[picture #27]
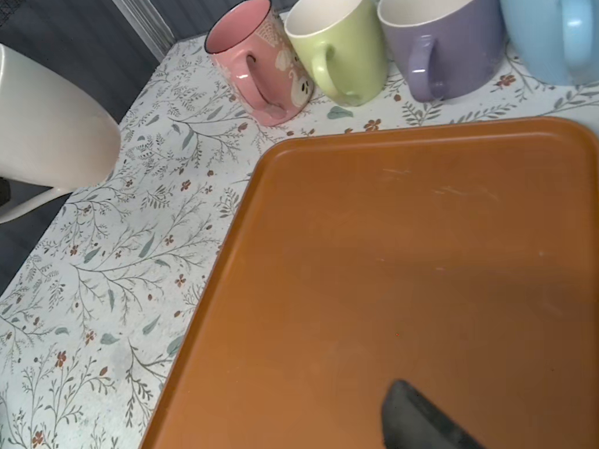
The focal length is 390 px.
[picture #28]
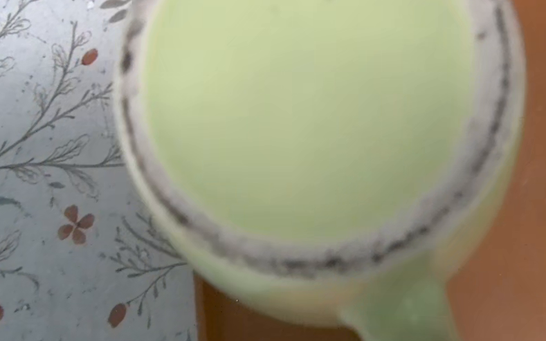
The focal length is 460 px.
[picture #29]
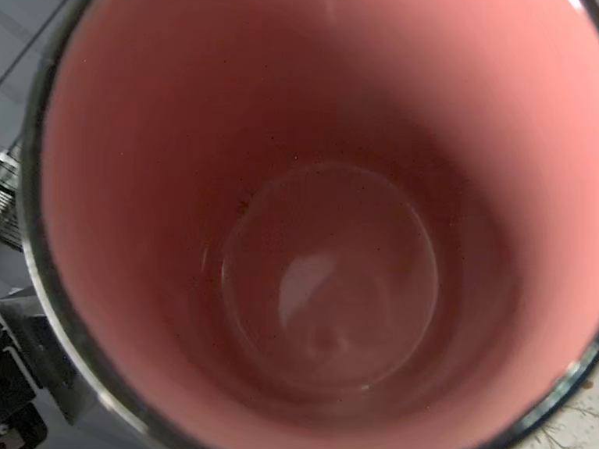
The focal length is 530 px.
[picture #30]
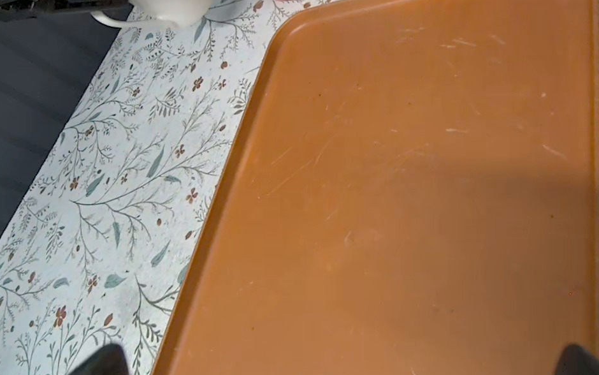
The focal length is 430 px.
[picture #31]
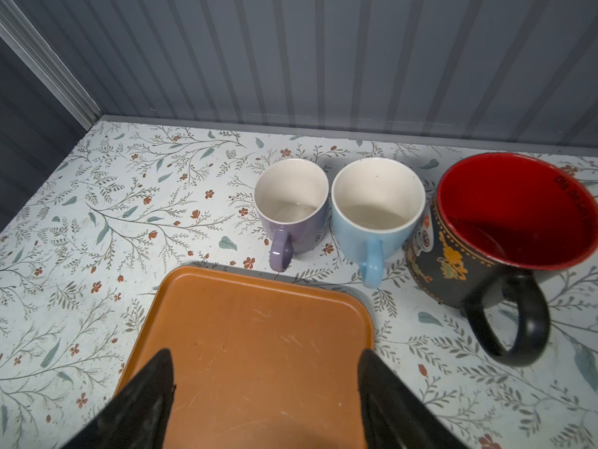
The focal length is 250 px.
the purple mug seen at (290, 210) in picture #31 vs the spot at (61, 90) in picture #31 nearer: purple mug seen at (290, 210) in picture #31
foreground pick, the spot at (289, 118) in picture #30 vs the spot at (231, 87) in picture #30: spot at (289, 118) in picture #30
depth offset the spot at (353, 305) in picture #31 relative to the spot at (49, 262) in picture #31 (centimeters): -7.0
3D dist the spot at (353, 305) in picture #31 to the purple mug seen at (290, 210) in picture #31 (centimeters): 15.0
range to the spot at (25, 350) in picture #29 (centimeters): 26.4
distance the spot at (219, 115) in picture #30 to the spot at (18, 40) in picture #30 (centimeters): 44.4
